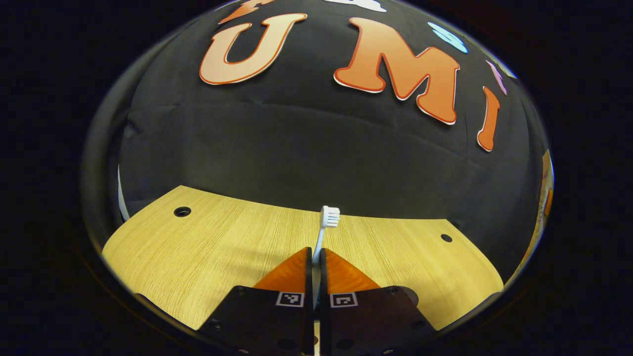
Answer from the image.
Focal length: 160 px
Query: Along the viewing direction, how far away is pixel (291,171) in centimeters?
Result: I'd estimate 43.4 cm.
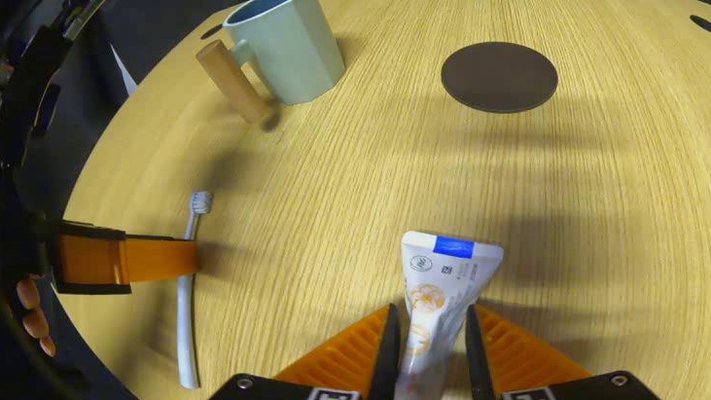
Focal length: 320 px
Query: Along the viewing direction, how far away is pixel (620,147) in centimeters?
Result: I'd estimate 13.8 cm.
